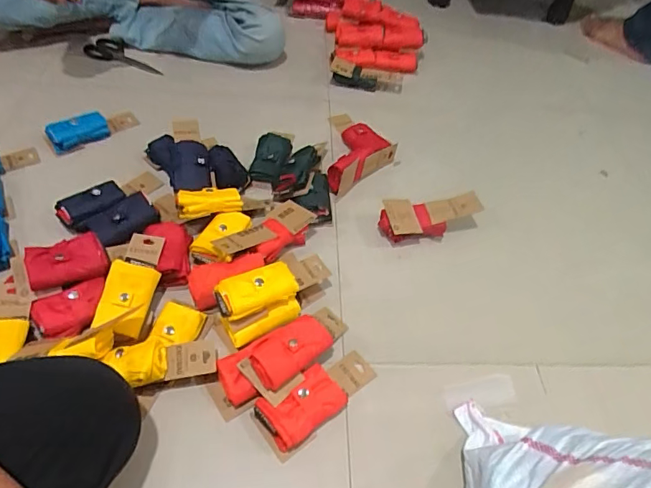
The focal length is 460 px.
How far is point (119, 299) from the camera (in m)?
0.594
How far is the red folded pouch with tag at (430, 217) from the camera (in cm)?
76.6
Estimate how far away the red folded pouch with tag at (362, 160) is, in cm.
86.4
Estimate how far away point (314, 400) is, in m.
0.557
